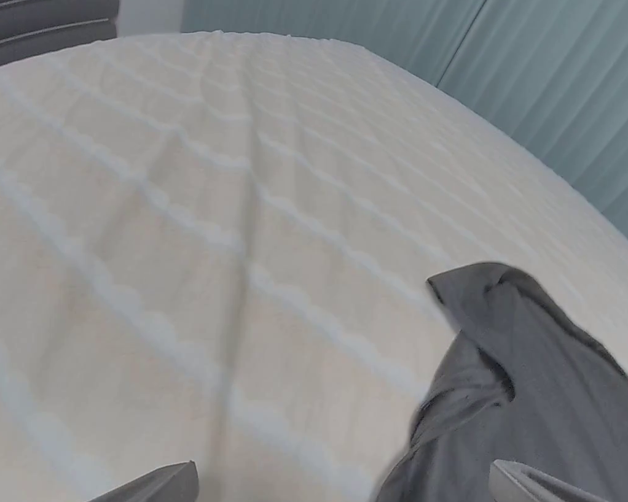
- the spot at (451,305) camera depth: 24.1 cm.
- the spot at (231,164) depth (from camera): 28.6 cm.
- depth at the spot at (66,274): 16.5 cm.
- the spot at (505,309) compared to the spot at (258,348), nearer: The spot at (258,348).
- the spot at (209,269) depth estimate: 19.9 cm.
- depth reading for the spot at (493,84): 125.0 cm.
